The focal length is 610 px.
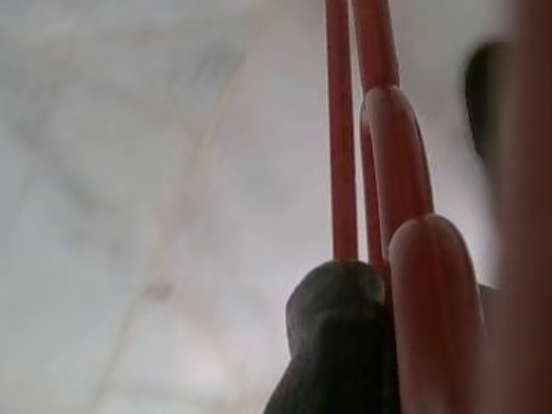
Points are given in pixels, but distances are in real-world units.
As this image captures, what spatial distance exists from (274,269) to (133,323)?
0.178 meters

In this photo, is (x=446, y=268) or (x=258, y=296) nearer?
(x=446, y=268)

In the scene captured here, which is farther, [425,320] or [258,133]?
[258,133]

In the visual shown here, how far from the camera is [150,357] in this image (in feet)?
2.315

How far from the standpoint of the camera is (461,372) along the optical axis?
70 mm

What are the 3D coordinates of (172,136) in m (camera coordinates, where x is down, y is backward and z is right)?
(-0.071, -0.641, -0.103)

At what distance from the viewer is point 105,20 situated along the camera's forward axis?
630mm

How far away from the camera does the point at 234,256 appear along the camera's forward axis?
2.144 ft

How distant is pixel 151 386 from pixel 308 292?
0.658m

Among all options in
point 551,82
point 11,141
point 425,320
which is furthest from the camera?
point 11,141

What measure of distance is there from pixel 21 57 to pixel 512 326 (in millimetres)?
670

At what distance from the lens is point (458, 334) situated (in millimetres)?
73

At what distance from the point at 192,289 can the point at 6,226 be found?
225mm

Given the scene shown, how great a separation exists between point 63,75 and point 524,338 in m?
0.642

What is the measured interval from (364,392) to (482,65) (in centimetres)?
53.9

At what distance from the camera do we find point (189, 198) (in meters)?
0.651

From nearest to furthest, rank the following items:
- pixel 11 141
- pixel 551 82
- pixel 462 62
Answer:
pixel 551 82
pixel 462 62
pixel 11 141

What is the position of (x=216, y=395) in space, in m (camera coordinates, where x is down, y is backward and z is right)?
(0.215, -0.697, -0.067)

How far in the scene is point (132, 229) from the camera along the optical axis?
2.214 ft

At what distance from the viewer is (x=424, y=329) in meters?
0.075

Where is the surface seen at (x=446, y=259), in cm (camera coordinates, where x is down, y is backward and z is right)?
(0.8, -8.5, 2.4)

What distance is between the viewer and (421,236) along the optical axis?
93 mm

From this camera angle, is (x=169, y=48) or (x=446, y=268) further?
(x=169, y=48)
